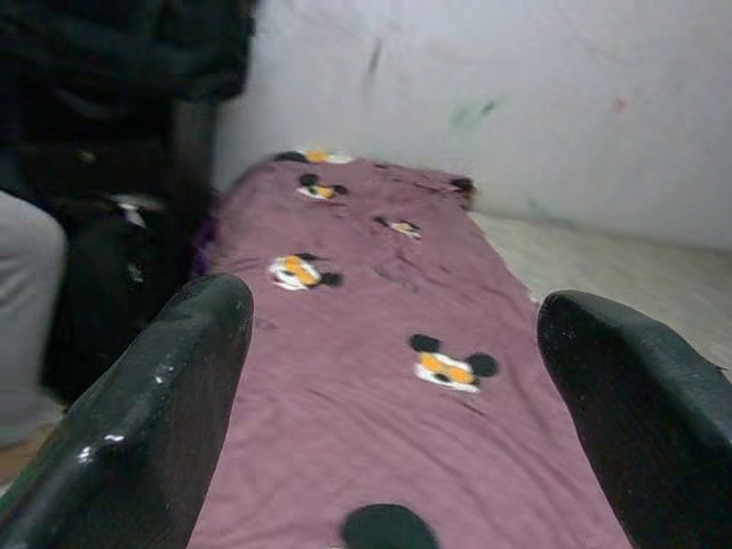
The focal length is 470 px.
Between the point at (263, 209) and the point at (544, 434), the greater distance from the camera belongs to the point at (263, 209).
The camera sees the point at (174, 173) at a depth of 38 in.
The estimated depth of the point at (18, 327) from the camera is 29 in.
Depth comparison of the point at (87, 327) and the point at (429, 199): the farther is the point at (429, 199).
The range from the camera to the point at (292, 187) is 46 in.
The segment joining the point at (263, 209) and the point at (18, 327) has a length of 19 in.
